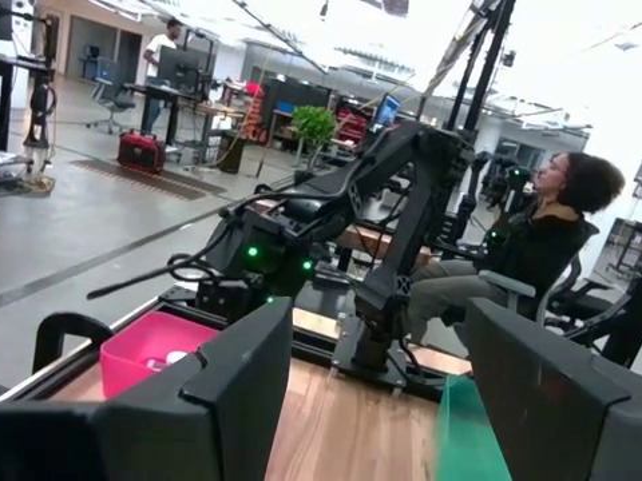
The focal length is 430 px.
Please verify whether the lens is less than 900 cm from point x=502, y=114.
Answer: yes
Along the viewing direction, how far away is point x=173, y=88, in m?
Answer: 5.136 m
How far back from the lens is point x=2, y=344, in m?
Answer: 1.935 m
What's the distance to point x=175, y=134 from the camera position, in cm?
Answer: 559.7 cm
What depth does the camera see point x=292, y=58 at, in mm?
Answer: 4985 mm
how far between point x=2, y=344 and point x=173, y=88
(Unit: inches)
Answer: 153.8 in
